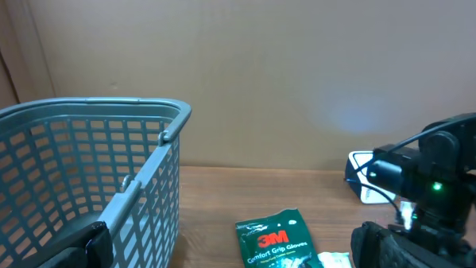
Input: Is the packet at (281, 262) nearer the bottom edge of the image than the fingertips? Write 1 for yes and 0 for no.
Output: 1
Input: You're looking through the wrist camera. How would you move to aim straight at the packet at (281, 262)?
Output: Right: 0.078 m, down: 0.302 m
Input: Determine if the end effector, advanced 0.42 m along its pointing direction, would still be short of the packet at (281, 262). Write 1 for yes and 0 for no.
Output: 0
